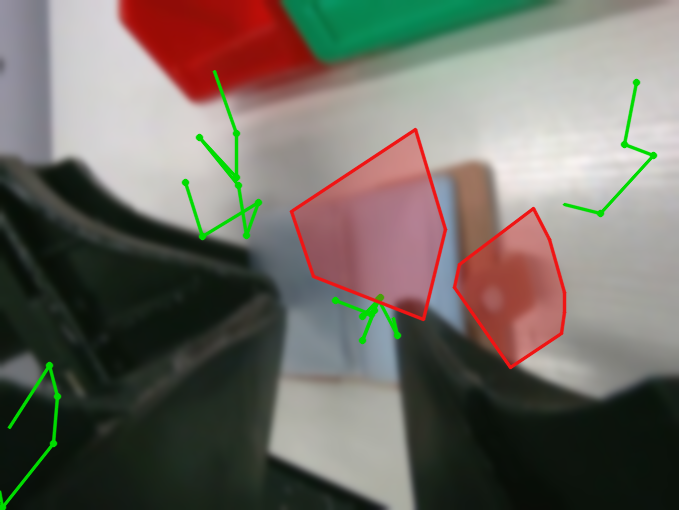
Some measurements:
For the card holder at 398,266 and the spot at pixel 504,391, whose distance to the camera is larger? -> Farther: the card holder at 398,266
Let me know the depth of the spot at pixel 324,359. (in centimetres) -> Close to 26.9cm.
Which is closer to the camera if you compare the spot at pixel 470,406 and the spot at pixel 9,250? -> It looks like the spot at pixel 470,406 is nearer.
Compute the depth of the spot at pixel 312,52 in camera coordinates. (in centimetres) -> The depth is 22.9cm.
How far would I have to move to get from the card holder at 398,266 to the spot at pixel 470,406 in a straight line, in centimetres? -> Around 16.2cm, point to point.
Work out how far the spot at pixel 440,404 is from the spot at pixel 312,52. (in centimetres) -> Around 19.6cm.
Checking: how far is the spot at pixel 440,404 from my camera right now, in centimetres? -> It's roughly 8.5cm from the lens.
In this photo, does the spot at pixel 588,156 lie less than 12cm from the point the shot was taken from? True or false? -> false
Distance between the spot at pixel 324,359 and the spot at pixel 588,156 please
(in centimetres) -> Estimated: 17.3cm.
